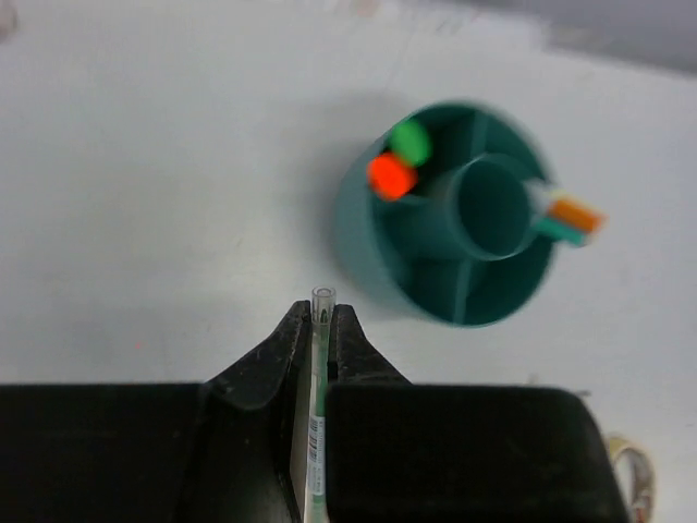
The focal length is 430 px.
Confirm or deny: the orange cap at (393,179) is wider than 2 in. Write 1 for yes and 0 for no.
=> 0
How much distance separates the camera from the orange cap at (393,179)?
=> About 9.4 in.
Estimate how far from the lens the round teal organizer at (453,253) is.
=> About 10.5 in.
